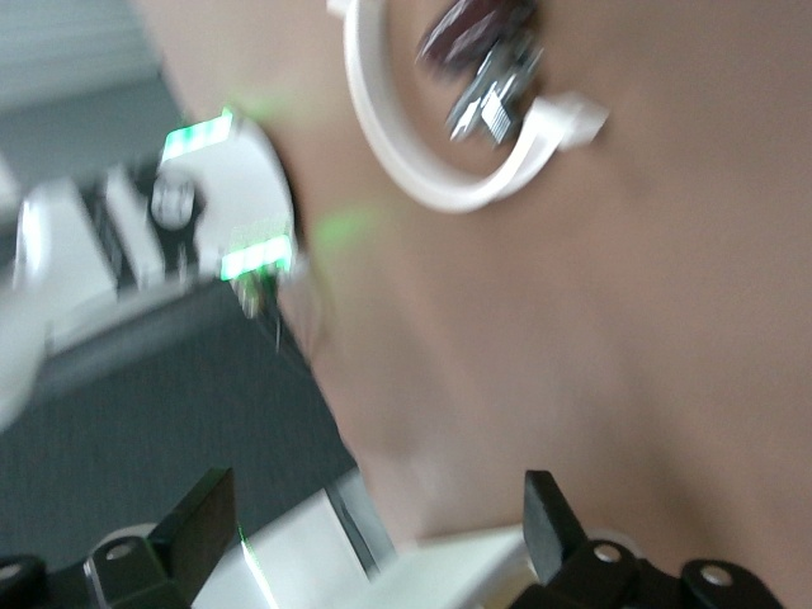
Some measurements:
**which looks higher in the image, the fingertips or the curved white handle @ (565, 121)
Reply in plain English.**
The curved white handle @ (565, 121) is higher in the image.

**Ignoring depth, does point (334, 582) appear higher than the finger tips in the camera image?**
No.

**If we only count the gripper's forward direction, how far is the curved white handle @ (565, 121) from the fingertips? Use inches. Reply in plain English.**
2.7 inches forward.

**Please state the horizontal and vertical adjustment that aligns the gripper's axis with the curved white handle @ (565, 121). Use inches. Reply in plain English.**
You'd move 3.1 inches to the right and 5.6 inches up.

